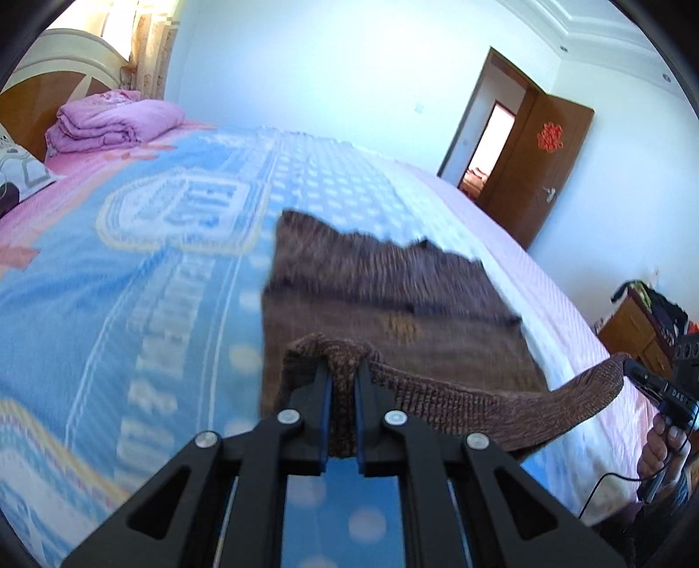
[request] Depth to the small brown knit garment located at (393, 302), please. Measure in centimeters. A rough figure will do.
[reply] Estimated at 33 cm.
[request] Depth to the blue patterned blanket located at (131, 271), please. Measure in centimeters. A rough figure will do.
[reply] Estimated at 23 cm.
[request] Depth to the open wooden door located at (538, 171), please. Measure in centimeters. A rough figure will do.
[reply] Estimated at 186 cm.
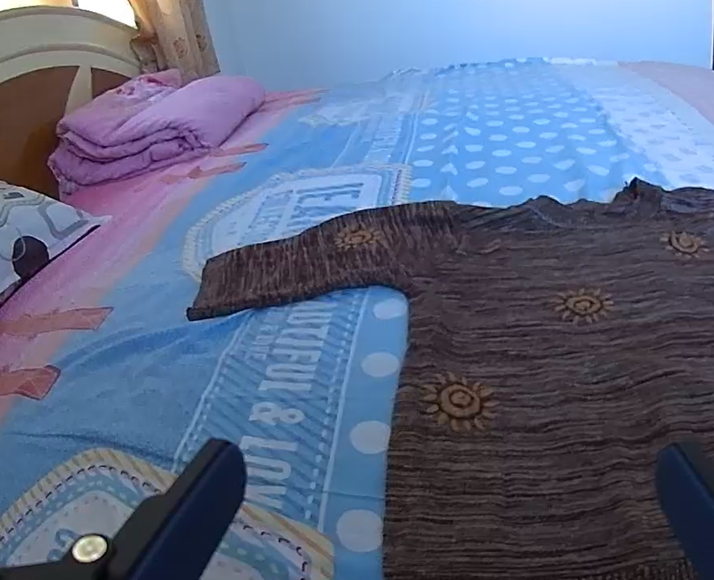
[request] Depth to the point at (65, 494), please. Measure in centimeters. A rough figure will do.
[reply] Estimated at 33 cm.
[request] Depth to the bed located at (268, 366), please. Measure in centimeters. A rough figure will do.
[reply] Estimated at 42 cm.
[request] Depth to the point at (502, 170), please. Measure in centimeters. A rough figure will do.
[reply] Estimated at 68 cm.
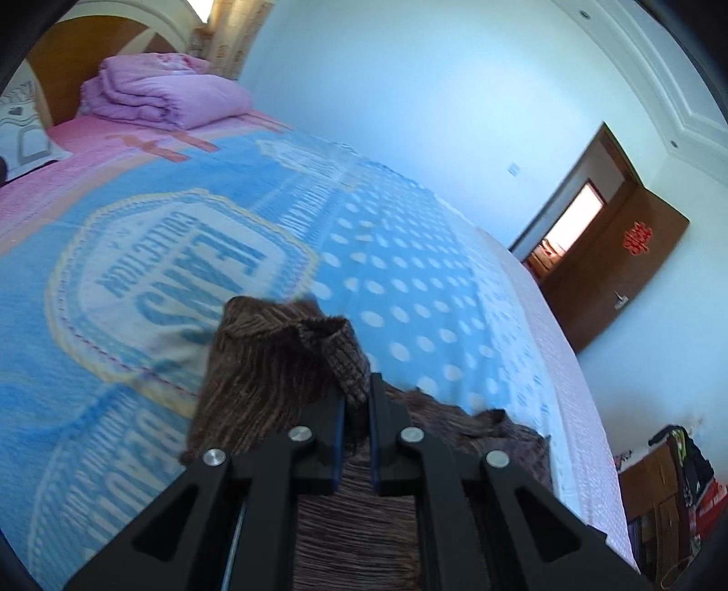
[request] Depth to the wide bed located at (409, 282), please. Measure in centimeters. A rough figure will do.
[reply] Estimated at 49 cm.
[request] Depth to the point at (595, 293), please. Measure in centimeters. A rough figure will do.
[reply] Estimated at 180 cm.
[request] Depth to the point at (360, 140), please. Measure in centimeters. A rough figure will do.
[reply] Estimated at 173 cm.
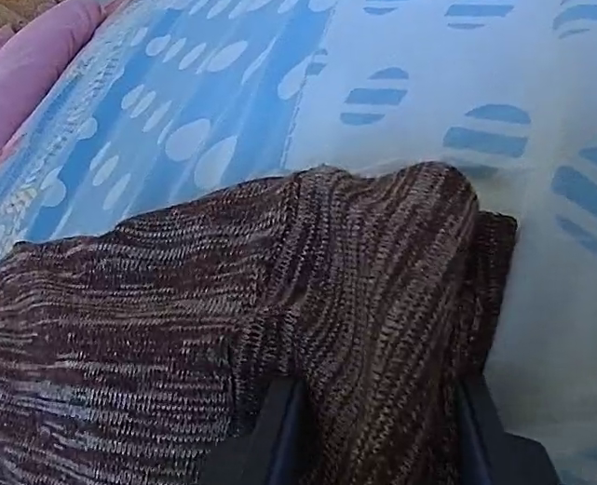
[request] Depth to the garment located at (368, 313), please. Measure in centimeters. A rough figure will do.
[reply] Estimated at 12 cm.
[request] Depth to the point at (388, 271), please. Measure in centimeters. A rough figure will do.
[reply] Estimated at 12 cm.
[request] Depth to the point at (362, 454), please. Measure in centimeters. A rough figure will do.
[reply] Estimated at 10 cm.
